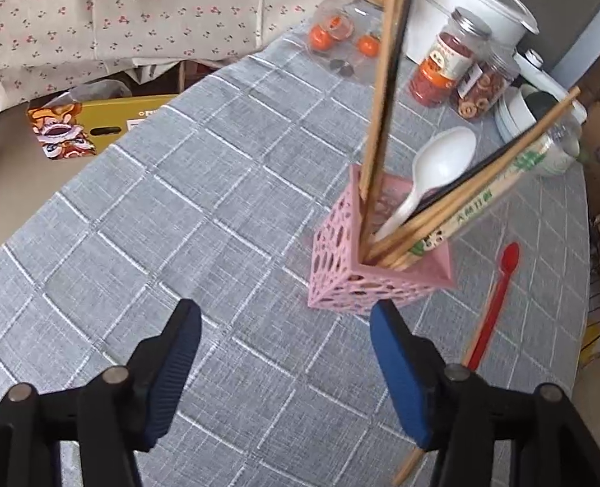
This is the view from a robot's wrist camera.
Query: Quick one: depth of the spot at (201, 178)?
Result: Approximately 11.7 inches.
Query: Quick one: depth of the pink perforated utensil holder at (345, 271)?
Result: Approximately 8.0 inches.
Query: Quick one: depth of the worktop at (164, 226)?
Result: Approximately 10.7 inches.
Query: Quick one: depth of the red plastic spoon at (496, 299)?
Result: Approximately 13.3 inches.
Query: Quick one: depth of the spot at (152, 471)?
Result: Approximately 7.6 inches.
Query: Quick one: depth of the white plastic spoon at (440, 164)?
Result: Approximately 8.4 inches.
